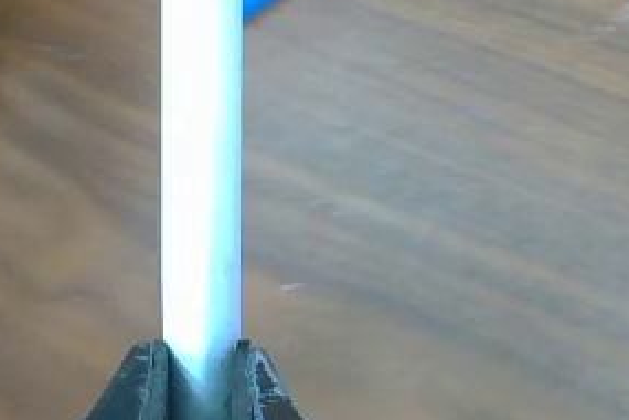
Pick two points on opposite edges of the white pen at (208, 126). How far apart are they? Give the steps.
Real span ≈ 1.2 cm
Edge pixels: (162, 126), (239, 126)
Span in the image = 239 − 162 = 77 px
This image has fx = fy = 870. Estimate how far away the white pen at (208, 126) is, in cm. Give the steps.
Depth = focal length × real span ÷ span in the image = 870 × 1.2 ÷ 77 = 13.6 cm
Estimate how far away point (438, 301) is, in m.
0.28
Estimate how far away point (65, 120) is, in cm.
35.4
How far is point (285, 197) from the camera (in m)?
0.31
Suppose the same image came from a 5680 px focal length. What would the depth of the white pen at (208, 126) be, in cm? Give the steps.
Depth = focal length × real span ÷ span in the image = 5680 × 1.2 ÷ 77 = 88.5 cm
